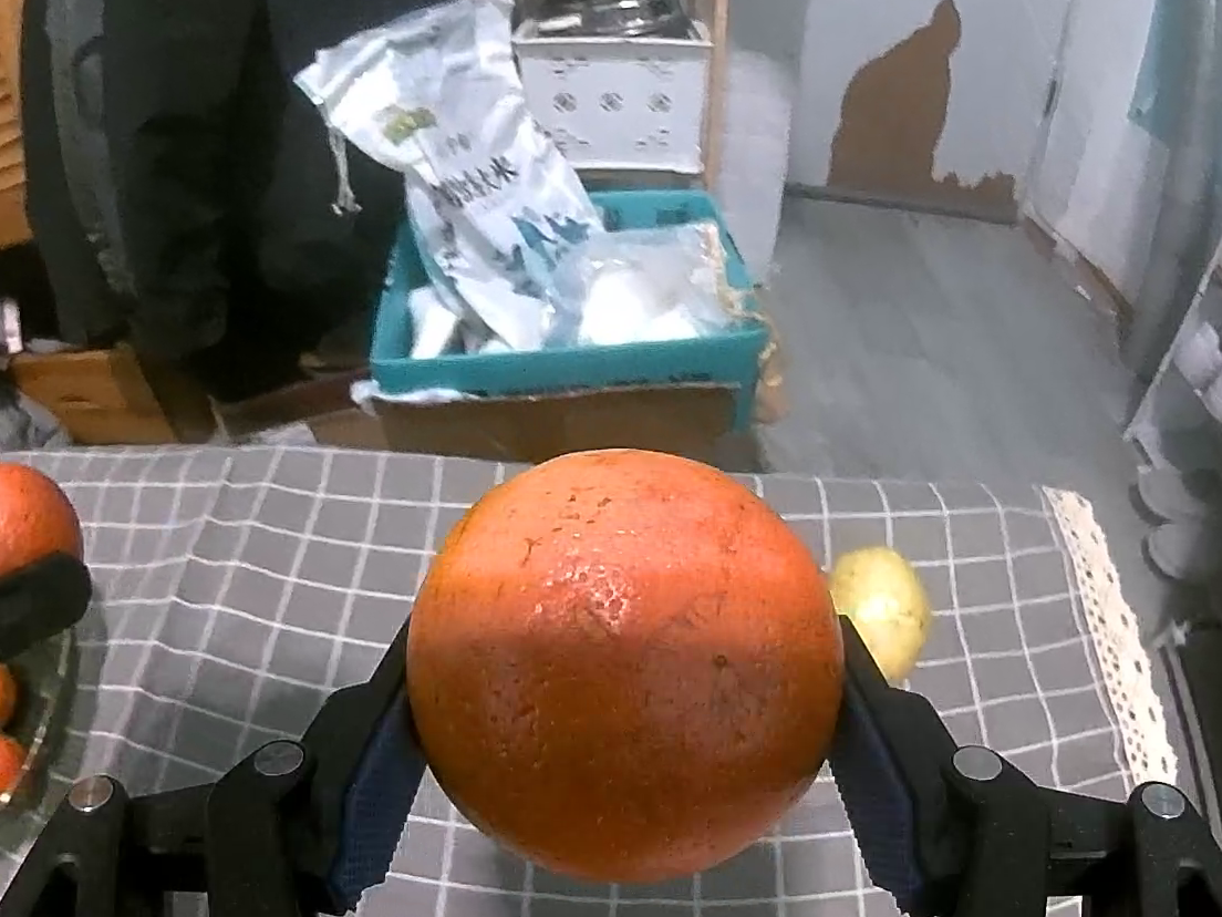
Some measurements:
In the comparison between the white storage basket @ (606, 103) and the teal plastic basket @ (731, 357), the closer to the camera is the teal plastic basket.
